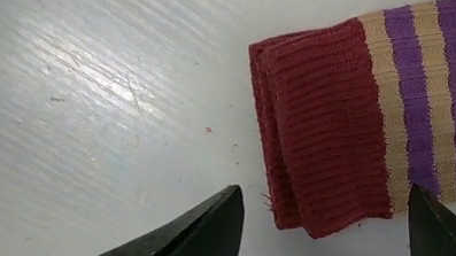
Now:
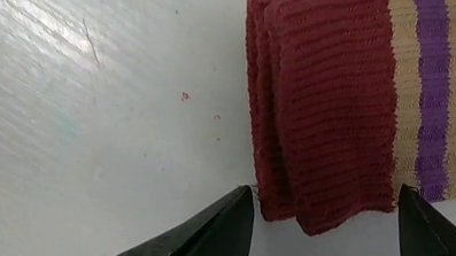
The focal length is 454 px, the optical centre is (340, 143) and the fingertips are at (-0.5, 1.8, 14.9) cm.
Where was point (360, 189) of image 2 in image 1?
[358, 199]
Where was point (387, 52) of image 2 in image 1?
[369, 79]
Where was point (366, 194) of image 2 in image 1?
[365, 203]
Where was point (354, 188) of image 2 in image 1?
[352, 198]
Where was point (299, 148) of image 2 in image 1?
[300, 165]
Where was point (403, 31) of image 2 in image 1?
[381, 60]
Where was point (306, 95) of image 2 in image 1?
[301, 121]
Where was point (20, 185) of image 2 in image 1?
[84, 210]
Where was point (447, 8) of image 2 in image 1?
[418, 38]
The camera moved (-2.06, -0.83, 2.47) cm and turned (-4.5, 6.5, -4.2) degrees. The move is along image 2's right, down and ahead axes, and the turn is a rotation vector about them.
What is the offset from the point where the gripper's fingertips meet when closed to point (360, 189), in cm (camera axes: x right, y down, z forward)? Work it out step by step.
Match in image 1: (358, 199)
Lens distortion: small
Without the rotation = (358, 199) rotated by (4.5, -6.5, 4.2) degrees = (304, 162)
Shift in x = 304 - 360 = -56 px
Pixels from centre = 304 - 340 = -36 px
Depth = (focal length · move right - pixels from centre · move ahead) / shift = (454 · (-2.06) - (-36) · 2.47) / (-56) = (-935.24 - (-88.92)) / (-56) = -846.32 / (-56) = 15.1 cm
Right of the camera = (x - centre x) · depth / focal length = (360 - 340) · 15.1 / 454 = 0.7 cm
Down from the camera = (y - centre y) · depth / focal length = (189 - 143) · 15.1 / 454 = 1.5 cm
From the fingertips = (right, down, depth) - fingertips = (0.7, 1.5, 15.1) - (-0.5, 1.8, 14.9) = (1.2, -0.3, 0.2) cm
Is that point where the fingertips would close? yes
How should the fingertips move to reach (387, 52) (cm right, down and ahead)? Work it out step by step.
Match in image 1: (369, 79)
Lens distortion: small
Without the rotation = (369, 79) rotated by (4.5, -6.5, 4.2) degrees = (323, 43)
Shift in x = 323 - 387 = -64 px
Pixels from centre = 323 - 340 = -17 px
Depth = (focal length · move right - pixels from centre · move ahead) / shift = (454 · (-2.06) - (-17) · 2.47) / (-64) = (-935.24 - (-41.99)) / (-64) = -893.25 / (-64) = 14.0 cm
Right of the camera = (x - centre x) · depth / focal length = (387 - 340) · 14.0 / 454 = 1.4 cm
Down from the camera = (y - centre y) · depth / focal length = (52 - 143) · 14.0 / 454 = -2.8 cm
From the fingertips = (right, down, depth) - fingertips = (1.4, -2.8, 14.0) - (-0.5, 1.8, 14.9) = (1.9, -4.6, -0.9) cm
Is that point where the fingertips would close? no
